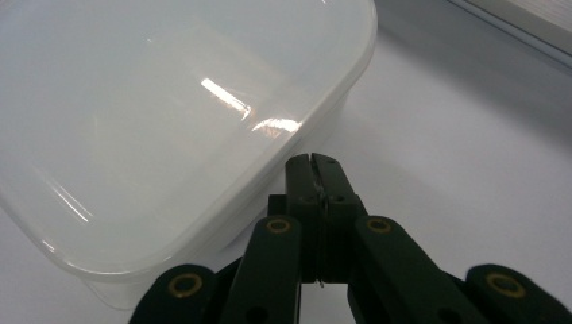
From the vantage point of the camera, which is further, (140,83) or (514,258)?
(140,83)

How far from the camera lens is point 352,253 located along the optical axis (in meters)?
0.08

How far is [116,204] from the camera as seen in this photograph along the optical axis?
0.445 ft

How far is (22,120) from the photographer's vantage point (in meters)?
0.16

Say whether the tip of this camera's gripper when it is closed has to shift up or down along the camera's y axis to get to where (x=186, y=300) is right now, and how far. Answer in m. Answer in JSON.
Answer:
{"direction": "down", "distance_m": 0.019}

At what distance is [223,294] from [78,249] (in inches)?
3.95

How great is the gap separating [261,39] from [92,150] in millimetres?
108

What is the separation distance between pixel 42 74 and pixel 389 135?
198mm

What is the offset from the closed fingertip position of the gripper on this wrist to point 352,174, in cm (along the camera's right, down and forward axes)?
(2.4, 0.0, 3.1)

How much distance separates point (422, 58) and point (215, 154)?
4.78 inches

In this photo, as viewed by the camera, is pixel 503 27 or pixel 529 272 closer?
pixel 529 272

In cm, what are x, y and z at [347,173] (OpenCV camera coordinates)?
(3.0, 0.6, 14.3)

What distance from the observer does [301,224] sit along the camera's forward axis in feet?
0.26

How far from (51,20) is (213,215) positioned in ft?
0.55

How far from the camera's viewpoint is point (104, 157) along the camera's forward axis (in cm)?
14.8

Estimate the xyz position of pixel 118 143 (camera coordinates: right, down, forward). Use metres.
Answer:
(-0.086, -0.009, 0.150)

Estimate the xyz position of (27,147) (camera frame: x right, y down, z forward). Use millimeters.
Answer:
(-136, -7, 154)

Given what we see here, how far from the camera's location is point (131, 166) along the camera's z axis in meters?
0.14

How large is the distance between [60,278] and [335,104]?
0.16m

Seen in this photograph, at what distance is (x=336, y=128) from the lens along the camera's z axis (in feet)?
0.48

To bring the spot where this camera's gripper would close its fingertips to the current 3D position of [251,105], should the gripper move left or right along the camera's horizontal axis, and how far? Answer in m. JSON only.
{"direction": "left", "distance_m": 0.026}

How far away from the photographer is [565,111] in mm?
146

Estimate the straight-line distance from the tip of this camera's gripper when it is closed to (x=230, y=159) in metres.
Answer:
0.04

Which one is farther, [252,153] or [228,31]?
[228,31]

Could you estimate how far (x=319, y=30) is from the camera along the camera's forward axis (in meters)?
0.17
